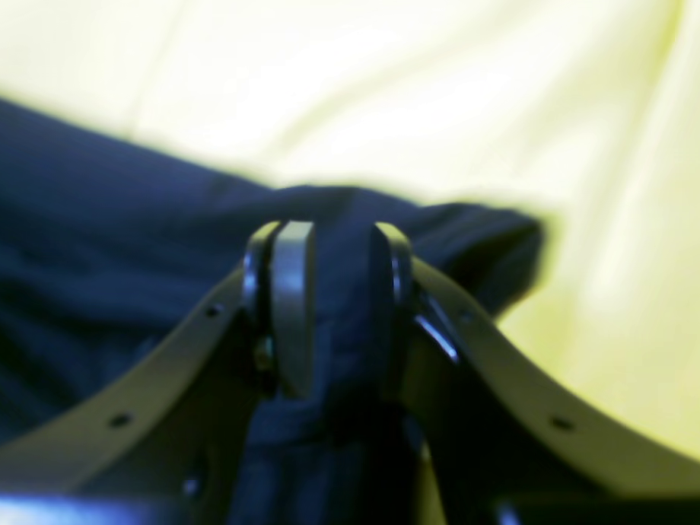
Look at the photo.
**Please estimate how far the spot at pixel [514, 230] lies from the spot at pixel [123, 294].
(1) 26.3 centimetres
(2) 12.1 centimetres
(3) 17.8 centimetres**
3

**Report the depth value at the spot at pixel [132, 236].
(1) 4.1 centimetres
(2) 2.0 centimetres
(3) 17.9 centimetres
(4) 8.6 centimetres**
3

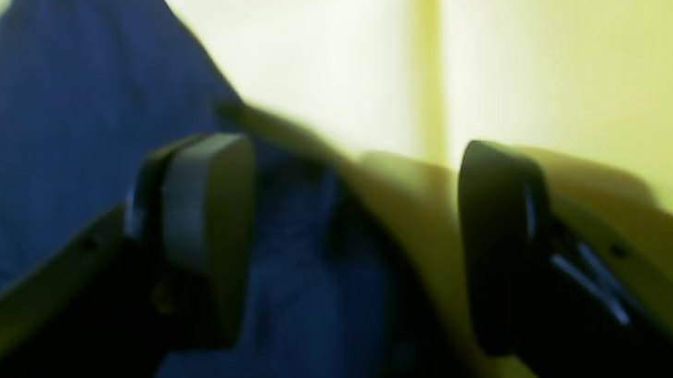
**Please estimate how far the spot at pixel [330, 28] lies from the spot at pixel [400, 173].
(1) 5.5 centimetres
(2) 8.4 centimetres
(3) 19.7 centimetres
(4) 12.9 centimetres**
1

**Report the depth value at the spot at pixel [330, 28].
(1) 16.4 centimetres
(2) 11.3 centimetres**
1

